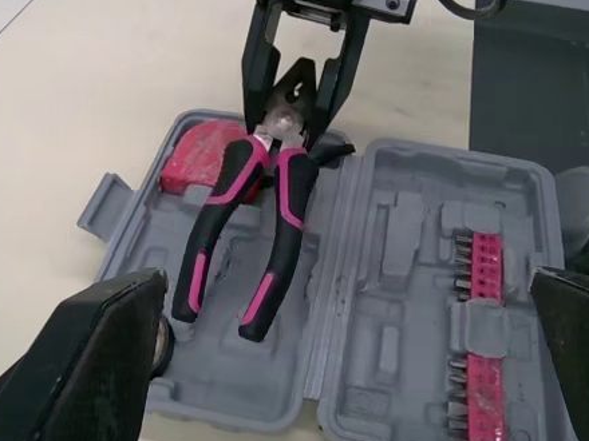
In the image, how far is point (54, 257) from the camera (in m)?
0.310

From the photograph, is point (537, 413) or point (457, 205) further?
point (457, 205)

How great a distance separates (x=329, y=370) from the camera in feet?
0.826

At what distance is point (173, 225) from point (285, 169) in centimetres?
8.9

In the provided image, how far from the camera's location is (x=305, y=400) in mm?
249

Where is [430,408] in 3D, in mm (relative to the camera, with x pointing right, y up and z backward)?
(67, -92, -254)

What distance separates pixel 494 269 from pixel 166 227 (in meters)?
0.188

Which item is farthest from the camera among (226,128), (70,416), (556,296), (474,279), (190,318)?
(226,128)

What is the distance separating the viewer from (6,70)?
1.378 feet

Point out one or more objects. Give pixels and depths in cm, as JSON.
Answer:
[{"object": "pink block", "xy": [196, 159], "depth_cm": 33.0}]

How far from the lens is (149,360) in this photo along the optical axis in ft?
0.300

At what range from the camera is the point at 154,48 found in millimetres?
435

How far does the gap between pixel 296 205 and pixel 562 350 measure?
0.572 ft

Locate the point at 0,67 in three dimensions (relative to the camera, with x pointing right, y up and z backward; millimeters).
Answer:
(-231, 121, -422)

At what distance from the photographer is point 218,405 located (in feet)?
0.825

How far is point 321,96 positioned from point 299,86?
0.085ft

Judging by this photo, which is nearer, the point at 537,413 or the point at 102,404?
the point at 102,404

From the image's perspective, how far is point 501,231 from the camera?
308 mm
